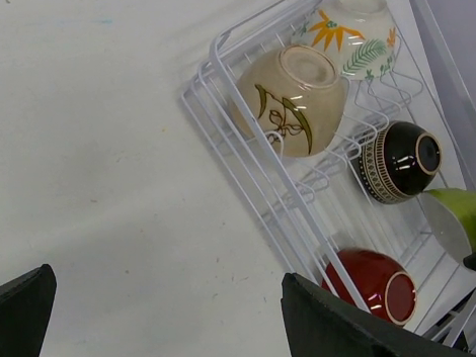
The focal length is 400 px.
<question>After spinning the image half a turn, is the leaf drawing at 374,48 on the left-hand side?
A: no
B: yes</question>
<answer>B: yes</answer>
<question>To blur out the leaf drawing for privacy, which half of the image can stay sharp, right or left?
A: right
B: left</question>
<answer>B: left</answer>
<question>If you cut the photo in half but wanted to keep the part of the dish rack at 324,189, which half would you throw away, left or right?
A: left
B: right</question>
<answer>A: left</answer>
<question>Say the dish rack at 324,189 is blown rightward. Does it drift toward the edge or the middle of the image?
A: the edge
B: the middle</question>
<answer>A: the edge</answer>
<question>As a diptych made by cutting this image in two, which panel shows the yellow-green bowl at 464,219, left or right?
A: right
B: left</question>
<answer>A: right</answer>
